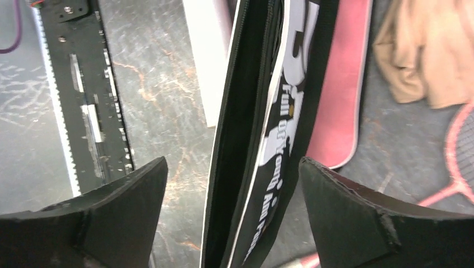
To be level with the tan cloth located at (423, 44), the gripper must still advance 20.5 cm.
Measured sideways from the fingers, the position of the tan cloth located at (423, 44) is 24.5 cm right.
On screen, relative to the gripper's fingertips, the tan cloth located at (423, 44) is higher.
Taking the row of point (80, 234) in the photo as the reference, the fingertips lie above it.
